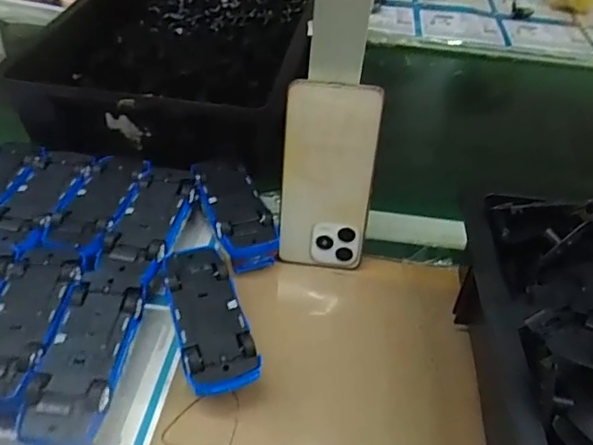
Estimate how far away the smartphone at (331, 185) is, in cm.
44.8
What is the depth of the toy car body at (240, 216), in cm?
50.0
